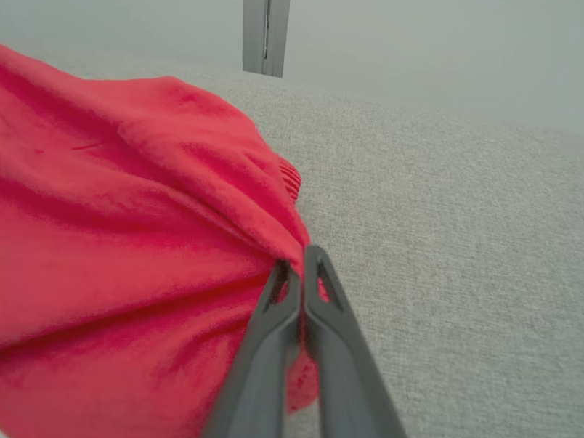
| pixel (367, 161) distance from viewpoint | 24.9 centimetres. |
| pixel (553, 295) distance from viewpoint | 18.3 centimetres. |
| pixel (441, 351) distance from viewpoint | 15.3 centimetres. |
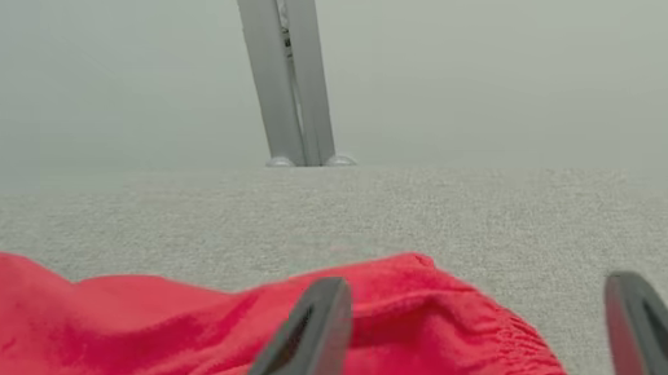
| pixel (122, 65) distance from viewpoint | 74.5 centimetres. |
| pixel (541, 49) distance from viewpoint | 65.6 centimetres. |
| pixel (642, 301) distance from viewpoint | 8.9 centimetres. |
